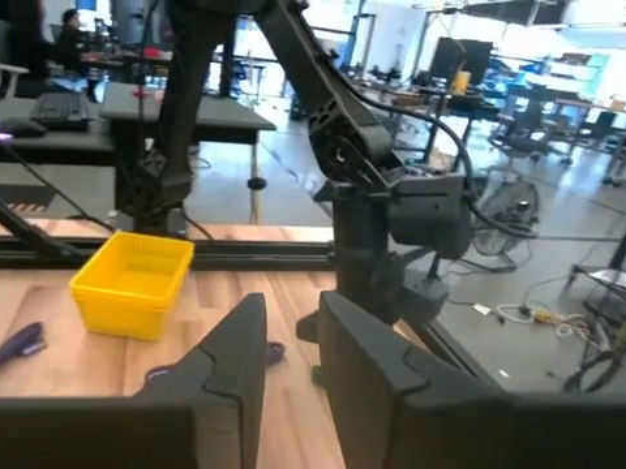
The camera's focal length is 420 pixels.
Estimate how much forward motion is left before the fingertips draw level with the yellow basket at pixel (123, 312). [cm]
I'd say 32.3 centimeters.
For the yellow basket, what's the left/right correction for the gripper? [cm]
Looks like 16.2 centimeters left.
To line the tool tip up with the yellow basket, do you move up or down in the image?
Down, toward the yellow basket.
